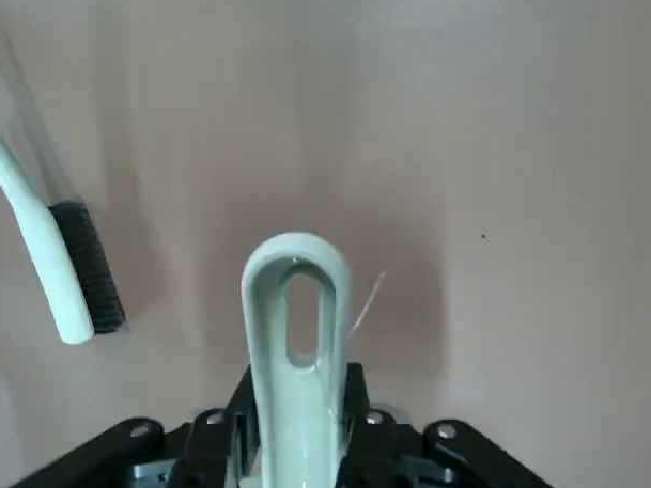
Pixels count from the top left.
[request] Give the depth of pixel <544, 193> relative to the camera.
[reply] 0.366 meters
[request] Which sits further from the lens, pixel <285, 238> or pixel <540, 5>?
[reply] pixel <540, 5>
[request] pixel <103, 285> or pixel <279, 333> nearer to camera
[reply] pixel <279, 333>
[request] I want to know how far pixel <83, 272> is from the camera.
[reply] 0.446 meters
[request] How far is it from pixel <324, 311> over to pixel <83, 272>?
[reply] 0.403 meters
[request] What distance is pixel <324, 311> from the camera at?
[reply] 0.139 meters
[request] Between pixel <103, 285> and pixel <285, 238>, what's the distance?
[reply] 0.405 meters
